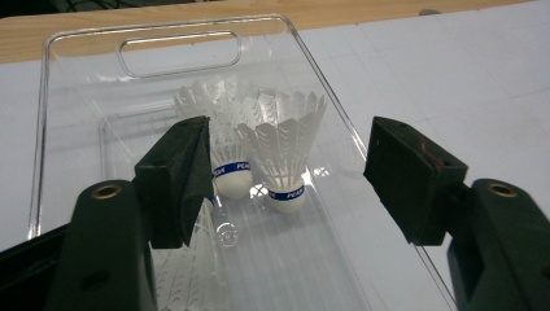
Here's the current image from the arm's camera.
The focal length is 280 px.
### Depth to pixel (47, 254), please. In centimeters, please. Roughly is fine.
~6cm

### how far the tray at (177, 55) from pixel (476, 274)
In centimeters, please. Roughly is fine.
~29cm

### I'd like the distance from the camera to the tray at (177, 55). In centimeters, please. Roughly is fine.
~28cm

